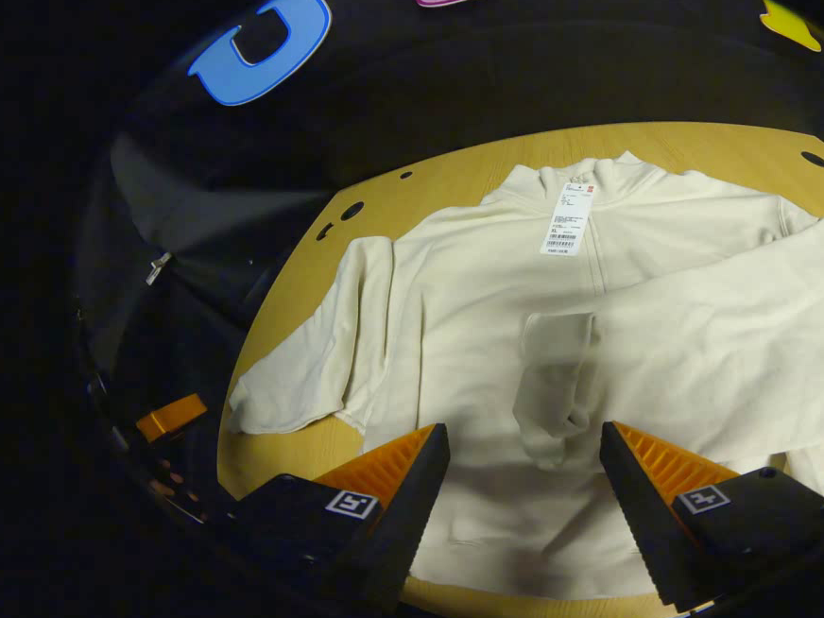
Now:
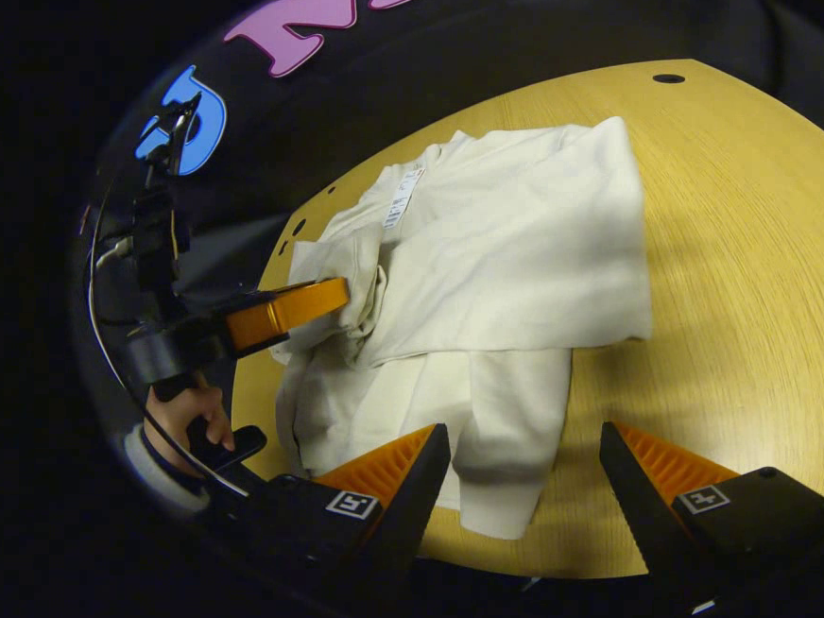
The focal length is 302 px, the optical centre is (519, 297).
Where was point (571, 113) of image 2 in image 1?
[753, 175]
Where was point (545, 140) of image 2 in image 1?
[761, 205]
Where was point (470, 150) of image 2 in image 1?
[665, 185]
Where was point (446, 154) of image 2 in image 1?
[628, 178]
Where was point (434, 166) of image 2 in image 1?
[614, 189]
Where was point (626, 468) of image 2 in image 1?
on the gripper
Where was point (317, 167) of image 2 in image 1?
[398, 142]
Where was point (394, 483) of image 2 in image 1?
on the gripper
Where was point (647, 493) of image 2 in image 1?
on the gripper
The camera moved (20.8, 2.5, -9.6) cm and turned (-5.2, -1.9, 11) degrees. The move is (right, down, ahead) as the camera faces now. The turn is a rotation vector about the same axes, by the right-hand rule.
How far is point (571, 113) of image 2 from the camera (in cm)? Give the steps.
Match in image 1: (753, 175)
Lens distortion: too large to triangulate
Depth: about 34.7 cm
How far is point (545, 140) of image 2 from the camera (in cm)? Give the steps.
Match in image 1: (761, 205)
Lens distortion: too large to triangulate
Depth: about 30.4 cm
